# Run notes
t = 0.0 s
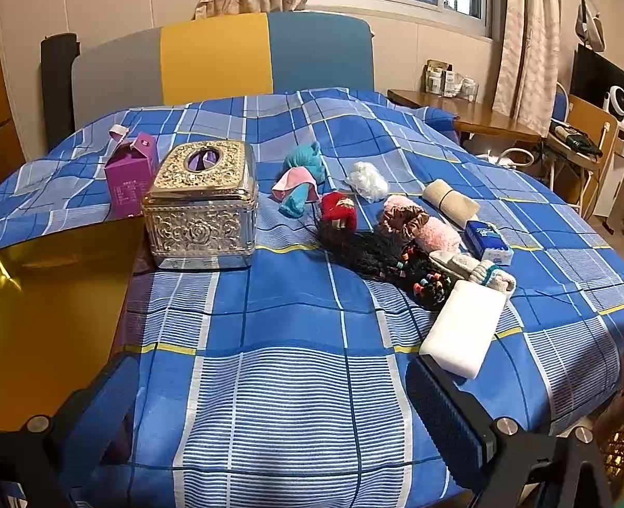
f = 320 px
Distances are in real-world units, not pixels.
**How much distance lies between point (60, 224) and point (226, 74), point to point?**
It comes to 30.0 in.

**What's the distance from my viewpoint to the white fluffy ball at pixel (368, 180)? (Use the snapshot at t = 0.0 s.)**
The white fluffy ball at pixel (368, 180) sits about 19.3 in away.

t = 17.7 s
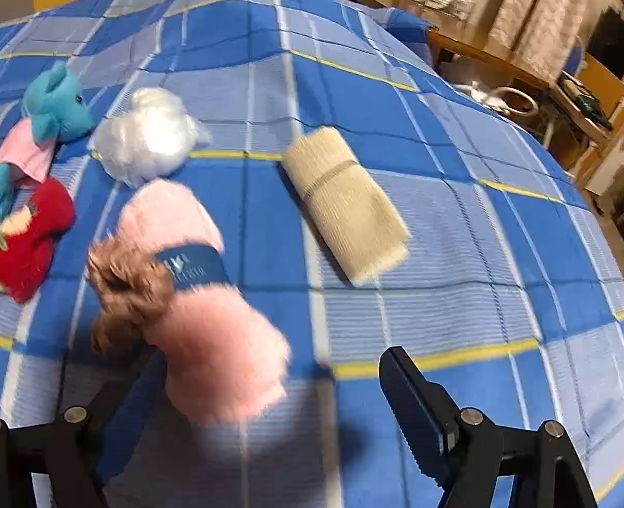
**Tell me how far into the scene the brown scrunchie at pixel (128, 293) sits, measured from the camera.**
Approximately 4.4 in.

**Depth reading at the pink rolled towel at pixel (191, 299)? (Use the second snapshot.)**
I'd estimate 4.8 in.

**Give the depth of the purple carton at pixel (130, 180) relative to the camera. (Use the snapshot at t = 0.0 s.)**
Approximately 13.3 in.

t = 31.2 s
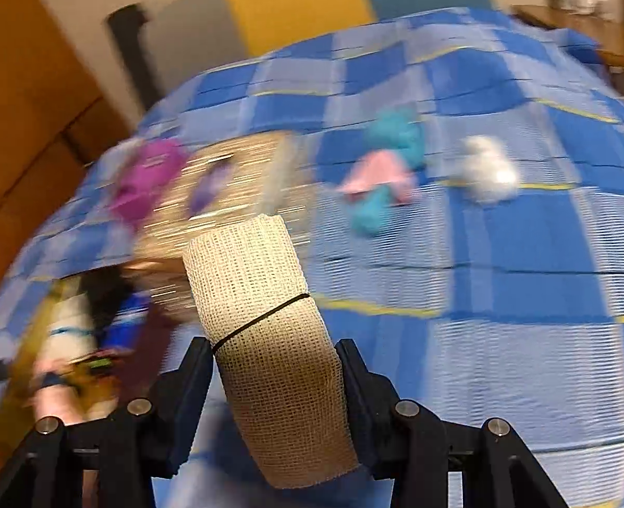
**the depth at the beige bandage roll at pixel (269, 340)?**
About 4.4 in.

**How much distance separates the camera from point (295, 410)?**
Point (295, 410) sits about 4.0 in away.

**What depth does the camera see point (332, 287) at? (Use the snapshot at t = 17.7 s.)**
7.2 in, roughly.

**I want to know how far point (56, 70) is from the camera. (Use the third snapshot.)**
About 35.8 in.

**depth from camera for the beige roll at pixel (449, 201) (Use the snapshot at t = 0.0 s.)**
Estimated at 19.0 in.

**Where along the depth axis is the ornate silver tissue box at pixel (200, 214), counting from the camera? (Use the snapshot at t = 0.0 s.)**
Its depth is about 12.1 in.

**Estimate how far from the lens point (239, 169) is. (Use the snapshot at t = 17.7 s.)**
It's about 8.7 in away.

